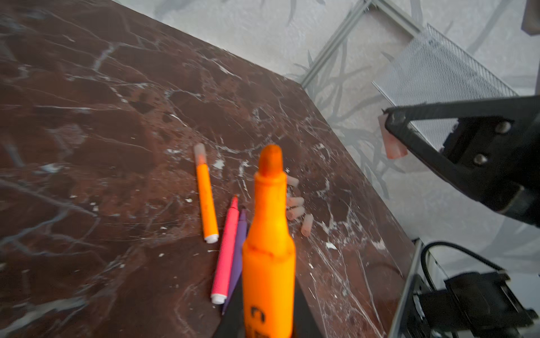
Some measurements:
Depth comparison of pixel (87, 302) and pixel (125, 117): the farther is pixel (125, 117).
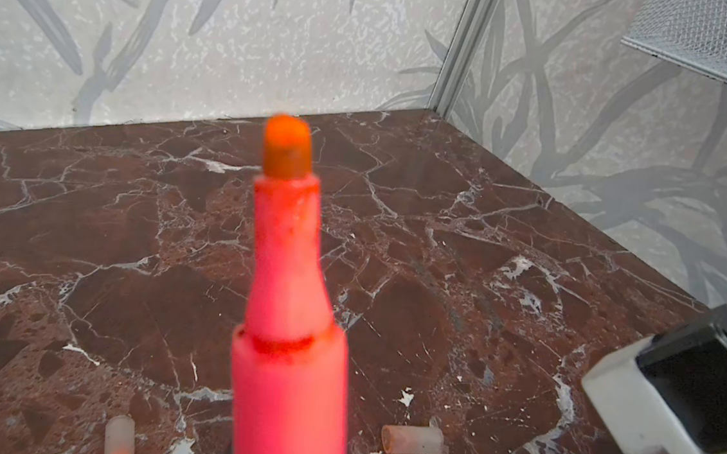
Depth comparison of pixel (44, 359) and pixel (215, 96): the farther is pixel (215, 96).
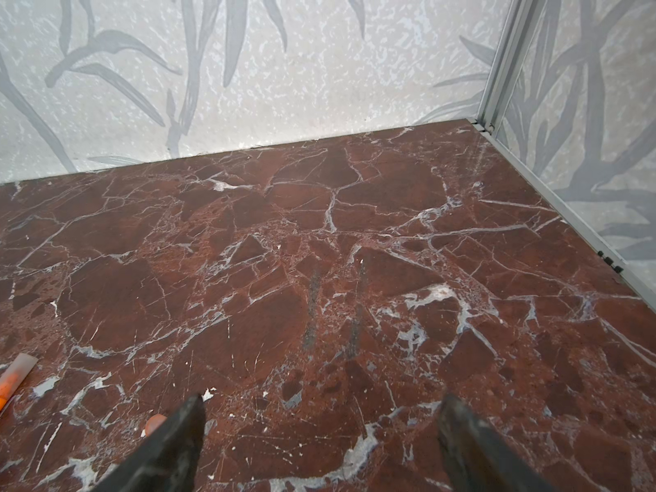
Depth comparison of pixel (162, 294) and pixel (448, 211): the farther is pixel (448, 211).
